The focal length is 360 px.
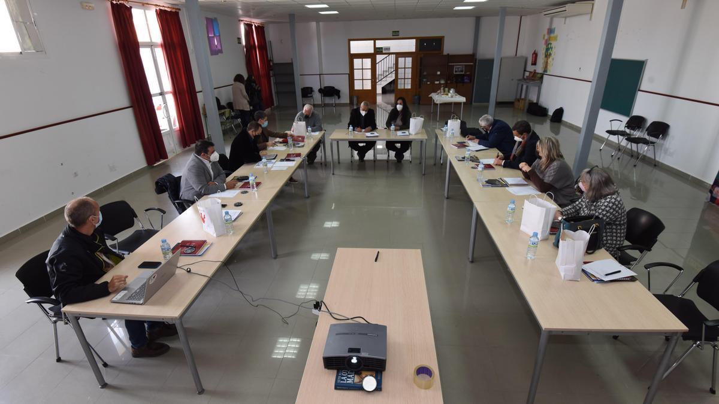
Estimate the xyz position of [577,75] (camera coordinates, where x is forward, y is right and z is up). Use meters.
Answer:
(9.79, 5.94, 3.45)

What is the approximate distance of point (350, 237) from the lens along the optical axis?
450cm

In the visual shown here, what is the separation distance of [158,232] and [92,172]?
12.4 feet

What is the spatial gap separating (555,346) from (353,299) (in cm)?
177

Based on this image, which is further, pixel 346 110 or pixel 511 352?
pixel 346 110

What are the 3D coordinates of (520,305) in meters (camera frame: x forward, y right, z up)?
(3.30, 1.48, -0.95)

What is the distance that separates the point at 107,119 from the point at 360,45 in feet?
33.6

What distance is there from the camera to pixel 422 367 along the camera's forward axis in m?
1.75

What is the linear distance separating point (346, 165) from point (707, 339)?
5748 millimetres

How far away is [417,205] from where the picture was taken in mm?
5359

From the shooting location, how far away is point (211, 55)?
9859 mm

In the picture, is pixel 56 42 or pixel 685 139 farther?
pixel 685 139

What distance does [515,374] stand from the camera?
8.53ft

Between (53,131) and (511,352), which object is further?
(53,131)

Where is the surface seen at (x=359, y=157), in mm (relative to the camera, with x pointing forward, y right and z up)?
(7348, -6, 919)

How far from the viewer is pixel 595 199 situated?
2.93 metres

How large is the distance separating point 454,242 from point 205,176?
2981mm

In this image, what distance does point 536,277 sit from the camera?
7.93ft

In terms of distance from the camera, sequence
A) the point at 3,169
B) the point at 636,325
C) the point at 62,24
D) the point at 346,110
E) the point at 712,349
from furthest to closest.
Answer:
1. the point at 346,110
2. the point at 62,24
3. the point at 3,169
4. the point at 712,349
5. the point at 636,325

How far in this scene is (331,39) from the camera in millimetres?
13969

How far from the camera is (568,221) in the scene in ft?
8.91

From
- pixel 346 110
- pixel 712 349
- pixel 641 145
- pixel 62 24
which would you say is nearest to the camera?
pixel 712 349

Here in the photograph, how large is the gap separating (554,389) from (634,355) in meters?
0.82
